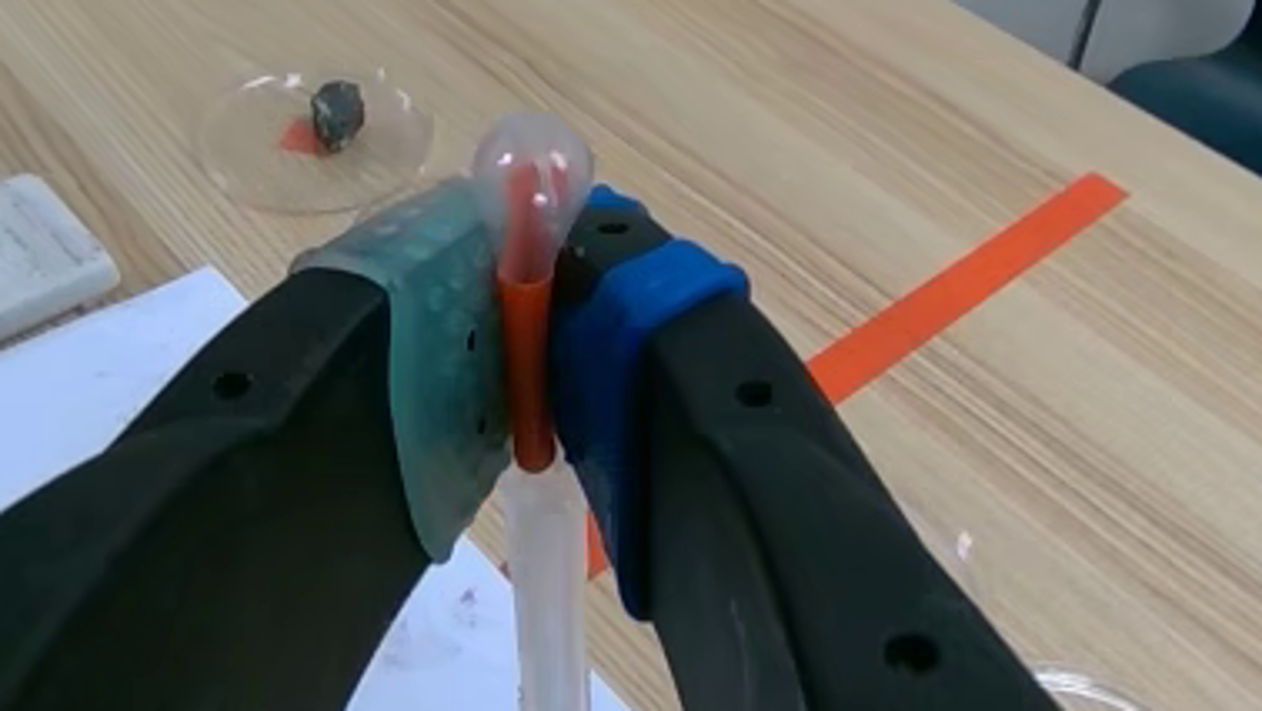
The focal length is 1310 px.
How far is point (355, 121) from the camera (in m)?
0.505
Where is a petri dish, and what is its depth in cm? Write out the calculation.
Position in the image: (262, 155)
Edges: (198, 140), (429, 140)
Span in pixels = 429 - 198 = 231 px
Actual span ≈ 8.9 cm
Distance from the camera = focal length × actual span / span in pixels = 1310 × 8.9 / 231 = 50.5 cm
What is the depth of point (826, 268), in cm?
49.6
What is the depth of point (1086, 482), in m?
0.431
